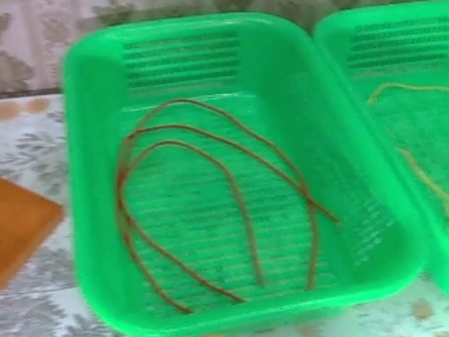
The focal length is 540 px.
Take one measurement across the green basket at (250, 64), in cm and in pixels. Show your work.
Actual span ~ 26.3 cm
Edge pixels: (70, 190), (382, 154)
Apparent span = sqrt((382 - 70)**2 + (190 - 154)**2) = 314 px
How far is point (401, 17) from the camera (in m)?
0.63
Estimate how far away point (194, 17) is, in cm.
60.8
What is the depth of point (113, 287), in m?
0.40
